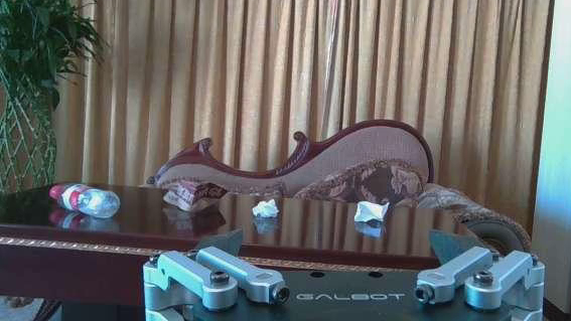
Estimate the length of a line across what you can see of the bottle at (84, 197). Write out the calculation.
True size: about 5.7 cm
Edges: (81, 211), (87, 186)
Size in the image = sqrt((87 - 81)^2 + (211 - 186)^2) = 26 px
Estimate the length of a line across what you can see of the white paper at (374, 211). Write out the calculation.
True size: about 7.5 cm
Edges: (357, 211), (386, 211)
Size in the image = 386 - 357 = 29 px
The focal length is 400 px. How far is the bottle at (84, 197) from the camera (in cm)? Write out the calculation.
Depth = focal length * true size / size in the image = 400 * 5.7 / 26 = 87.7 cm
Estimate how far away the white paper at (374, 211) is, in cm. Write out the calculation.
Depth = focal length * true size / size in the image = 400 * 7.5 / 29 = 103.4 cm
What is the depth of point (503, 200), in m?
2.945
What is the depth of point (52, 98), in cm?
243.1
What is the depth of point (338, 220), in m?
0.972
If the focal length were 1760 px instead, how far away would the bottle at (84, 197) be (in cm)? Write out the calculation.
Depth = focal length * true size / size in the image = 1760 * 5.7 / 26 = 385.8 cm
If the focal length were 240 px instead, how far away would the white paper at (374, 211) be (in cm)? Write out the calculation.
Depth = focal length * true size / size in the image = 240 * 7.5 / 29 = 62.1 cm
